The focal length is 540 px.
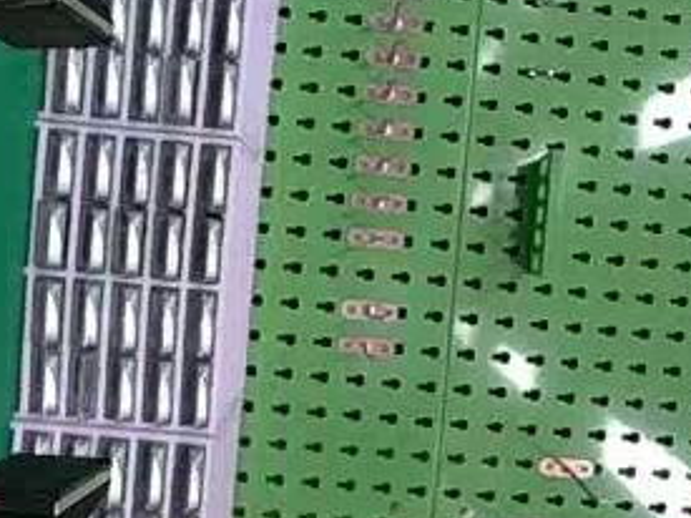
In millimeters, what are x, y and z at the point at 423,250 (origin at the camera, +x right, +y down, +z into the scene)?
(109, -12, 749)

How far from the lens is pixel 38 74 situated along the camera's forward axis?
59.8 cm

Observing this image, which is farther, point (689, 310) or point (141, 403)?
point (689, 310)

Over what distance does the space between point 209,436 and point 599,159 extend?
617 mm

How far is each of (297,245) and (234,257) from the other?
12.0 cm

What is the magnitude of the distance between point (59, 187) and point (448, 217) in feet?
1.558

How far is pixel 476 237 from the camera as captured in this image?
0.746 metres

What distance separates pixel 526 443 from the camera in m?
0.749

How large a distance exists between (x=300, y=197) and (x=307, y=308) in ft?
0.512

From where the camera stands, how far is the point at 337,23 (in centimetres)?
74.9

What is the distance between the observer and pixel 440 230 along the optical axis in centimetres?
74.7

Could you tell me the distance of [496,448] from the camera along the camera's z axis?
0.751 metres

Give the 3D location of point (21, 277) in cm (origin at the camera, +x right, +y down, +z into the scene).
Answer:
(-34.7, 2.0, 60.2)

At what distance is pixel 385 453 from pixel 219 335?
0.315 meters

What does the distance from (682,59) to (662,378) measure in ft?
1.490

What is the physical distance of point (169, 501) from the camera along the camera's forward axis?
0.604 metres

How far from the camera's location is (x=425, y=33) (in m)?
0.744

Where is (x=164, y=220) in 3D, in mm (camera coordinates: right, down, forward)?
(-196, -43, 603)

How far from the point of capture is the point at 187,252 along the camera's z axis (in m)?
0.604

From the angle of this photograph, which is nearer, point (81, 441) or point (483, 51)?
point (81, 441)

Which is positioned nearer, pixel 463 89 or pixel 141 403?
pixel 141 403
